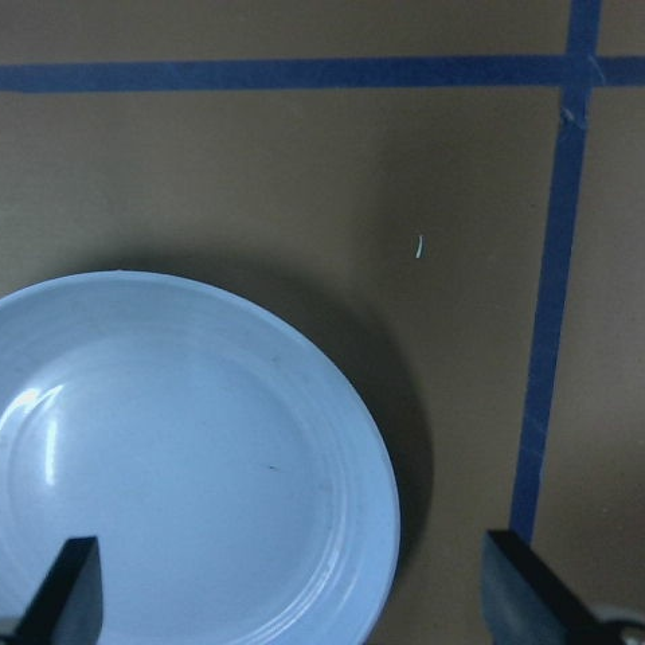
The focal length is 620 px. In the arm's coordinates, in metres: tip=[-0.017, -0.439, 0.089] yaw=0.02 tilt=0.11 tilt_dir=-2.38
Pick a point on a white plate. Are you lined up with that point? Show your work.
White plate: pixel (140, 410)
Where the gripper would land: (289, 427)
Gap right in the image: about -0.059 m
Gap up in the image: about 0.007 m
Image right, in the arm's axes = (cos(yaw), sin(yaw)) = (cos(0.02), sin(0.02)) = (1.000, 0.020)
Image up, in the arm's axes = (-sin(yaw), cos(yaw)) = (-0.020, 1.000)
Move = gap right * image right + gap up * image up = -0.059 * (1.000, 0.020) + 0.007 * (-0.020, 1.000) = (-0.059, 0.006) m
Goal = tip + move = (-0.017, -0.439) + (-0.059, 0.006) = (-0.076, -0.433) m
Length of the move = sqrt((-0.059)^2 + 0.006^2) = 0.059 m
Lined up (within 0.02 m)? 0.059 >= 0.02, so no
